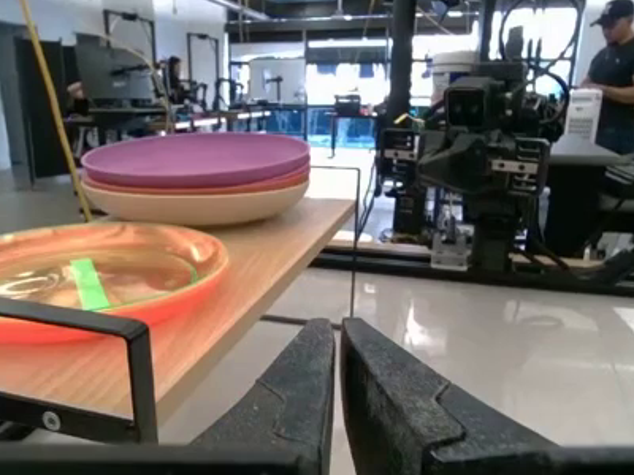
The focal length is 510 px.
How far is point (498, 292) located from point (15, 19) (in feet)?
19.81

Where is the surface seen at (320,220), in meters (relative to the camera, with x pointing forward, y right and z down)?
(0.444, 0.003, -0.014)

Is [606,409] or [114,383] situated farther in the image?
[606,409]

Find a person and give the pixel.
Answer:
(617, 65)

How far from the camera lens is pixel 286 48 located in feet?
16.28

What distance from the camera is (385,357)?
0.279 ft

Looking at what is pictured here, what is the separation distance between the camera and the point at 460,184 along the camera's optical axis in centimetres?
56.0

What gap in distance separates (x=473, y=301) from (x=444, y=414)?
629 millimetres

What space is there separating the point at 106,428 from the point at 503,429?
14.7 centimetres

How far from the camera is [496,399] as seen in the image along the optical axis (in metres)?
0.45

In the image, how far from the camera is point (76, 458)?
0.03m

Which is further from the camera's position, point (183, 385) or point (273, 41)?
point (273, 41)

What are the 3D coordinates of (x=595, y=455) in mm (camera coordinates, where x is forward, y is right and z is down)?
(35, 19, 15)

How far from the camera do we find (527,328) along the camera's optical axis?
1.928 ft

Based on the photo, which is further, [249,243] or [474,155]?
[474,155]

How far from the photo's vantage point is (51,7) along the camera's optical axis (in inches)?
183.25

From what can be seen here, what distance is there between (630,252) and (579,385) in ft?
1.01

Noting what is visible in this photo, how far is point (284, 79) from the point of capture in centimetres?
476.6
